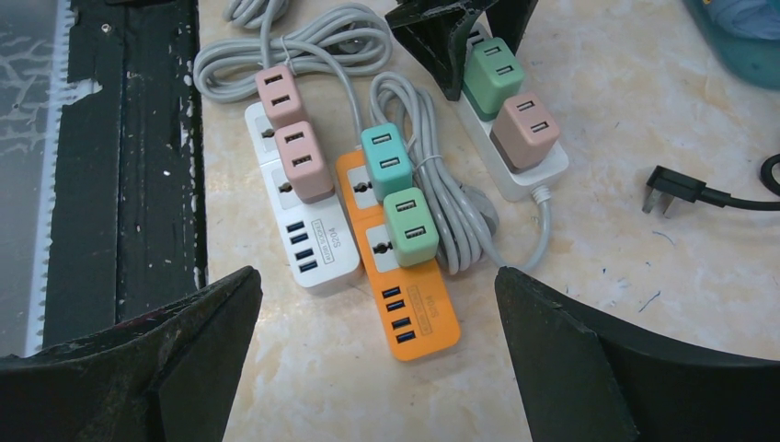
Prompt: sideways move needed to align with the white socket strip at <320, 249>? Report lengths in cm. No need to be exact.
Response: 5 cm left.

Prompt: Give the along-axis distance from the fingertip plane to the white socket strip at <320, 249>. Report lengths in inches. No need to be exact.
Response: 4 in.

